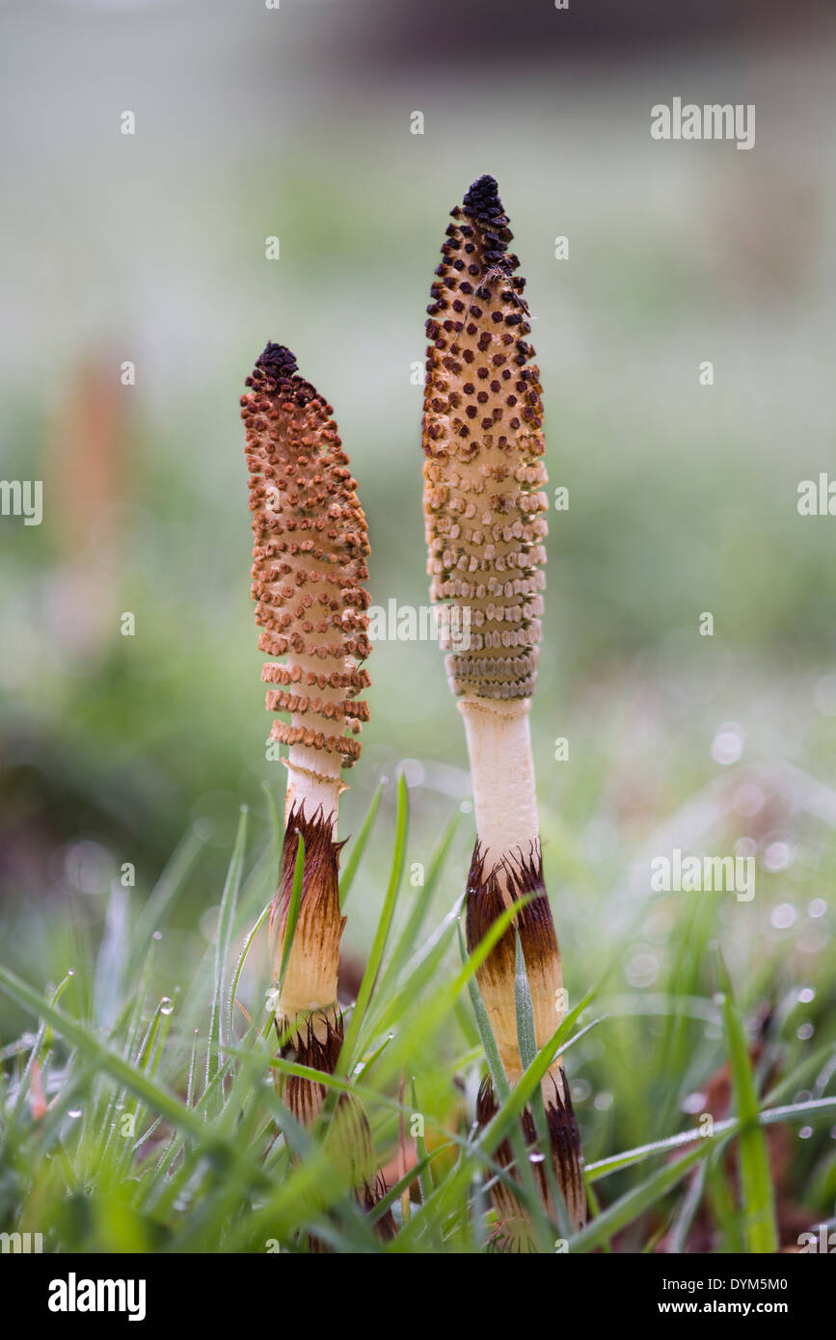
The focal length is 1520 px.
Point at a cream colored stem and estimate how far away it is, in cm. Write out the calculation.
Position in the image: (501, 775)
Edges: (495, 703), (509, 851)
Span in pixels = √((509 - 495)² + (851 - 703)²) = 149 px
Physical span ≈ 1.8 cm
Depth = focal length × physical span / span in pixels = 1520 × 1.8 / 149 = 18.4 cm
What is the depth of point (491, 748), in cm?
18.2
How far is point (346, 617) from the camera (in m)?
0.17
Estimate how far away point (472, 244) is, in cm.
17.2
